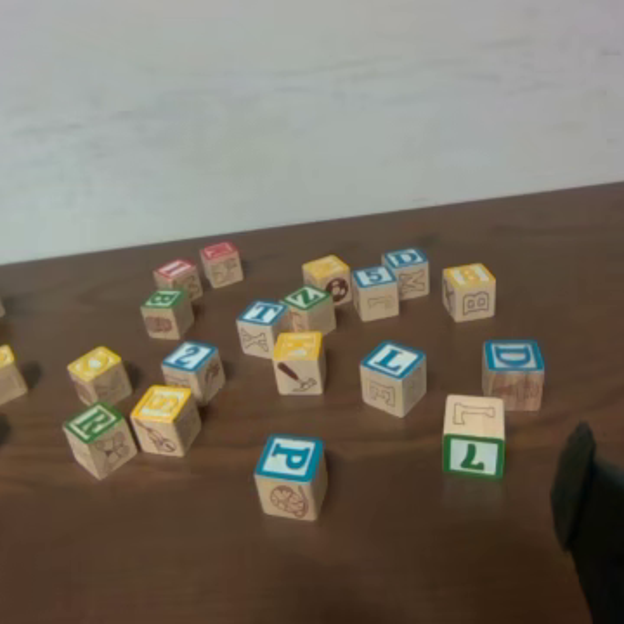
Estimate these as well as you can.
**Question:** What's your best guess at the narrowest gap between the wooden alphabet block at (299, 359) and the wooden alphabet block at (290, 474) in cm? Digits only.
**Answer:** 7

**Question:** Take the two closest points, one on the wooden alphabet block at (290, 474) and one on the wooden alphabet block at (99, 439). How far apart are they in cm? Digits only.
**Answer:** 9

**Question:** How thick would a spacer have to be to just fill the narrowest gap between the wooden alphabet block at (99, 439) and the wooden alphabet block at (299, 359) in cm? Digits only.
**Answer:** 10

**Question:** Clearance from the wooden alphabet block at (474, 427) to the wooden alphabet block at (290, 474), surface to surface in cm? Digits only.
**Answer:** 6

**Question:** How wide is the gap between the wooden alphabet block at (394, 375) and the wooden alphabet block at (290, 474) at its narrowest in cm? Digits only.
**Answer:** 6

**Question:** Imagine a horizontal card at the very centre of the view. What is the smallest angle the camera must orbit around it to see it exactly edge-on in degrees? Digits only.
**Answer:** 32

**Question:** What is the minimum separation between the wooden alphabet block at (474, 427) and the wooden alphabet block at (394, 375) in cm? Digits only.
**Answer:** 3

